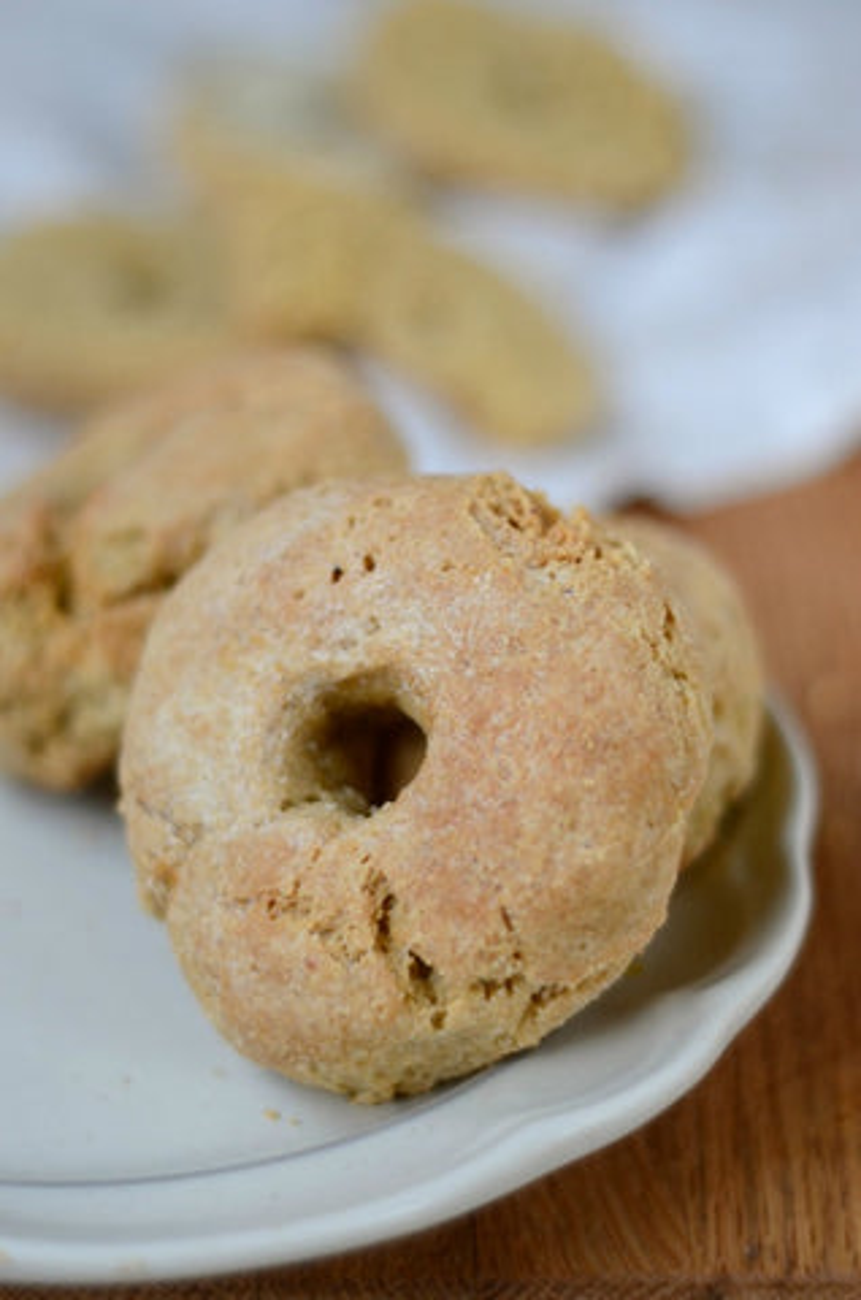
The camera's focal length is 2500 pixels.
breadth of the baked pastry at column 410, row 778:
8.5 cm
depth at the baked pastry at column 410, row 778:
36.0 cm
